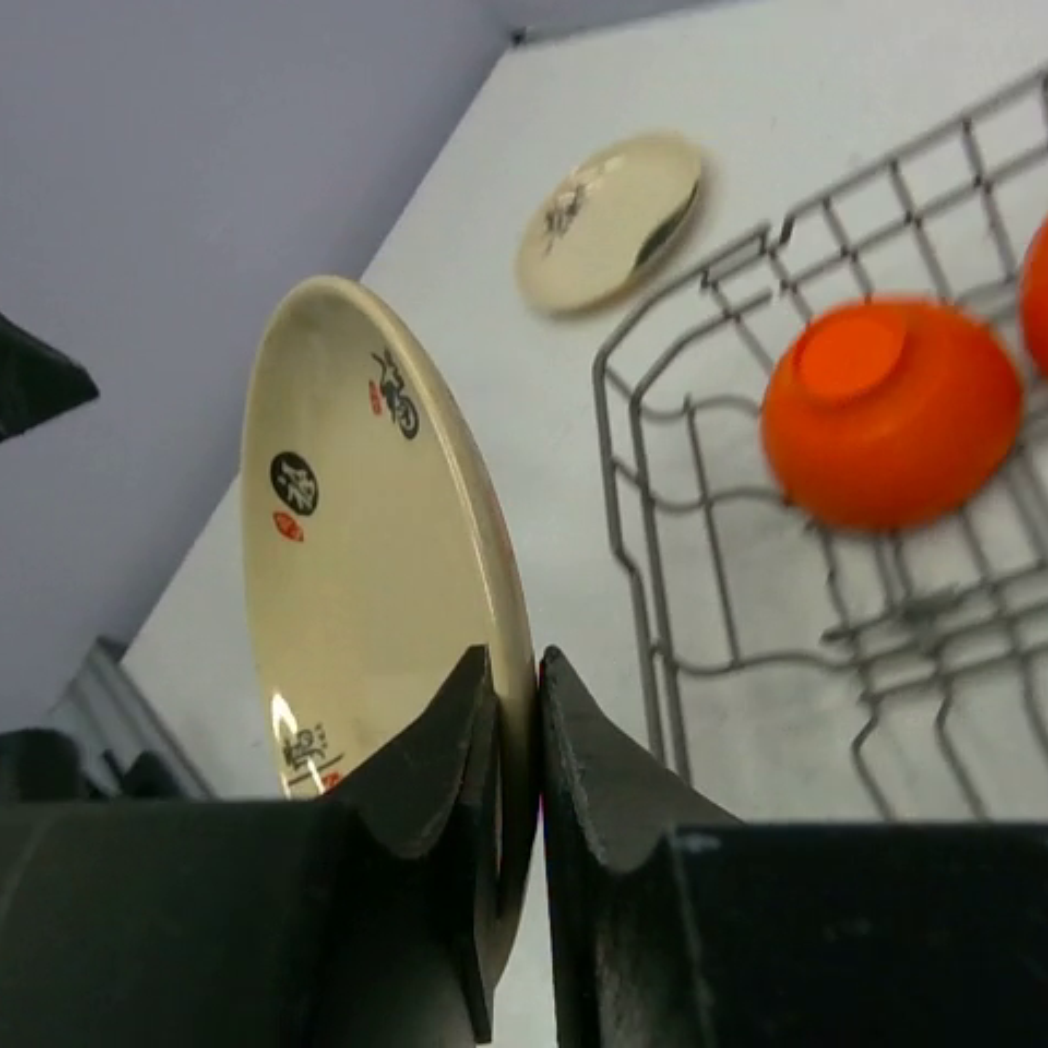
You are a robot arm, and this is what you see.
Question: width of the orange bowl located at (894,402)? Reply in plain English.
Answer: The estimated width of the orange bowl located at (894,402) is 4.0 inches.

Question: Give the 3D distance separating the beige plate located at (618,212) and the orange bowl located at (894,402). Reply in plain English.
Answer: The orange bowl located at (894,402) lies at a distance from the beige plate located at (618,212) of about 13.1 inches.

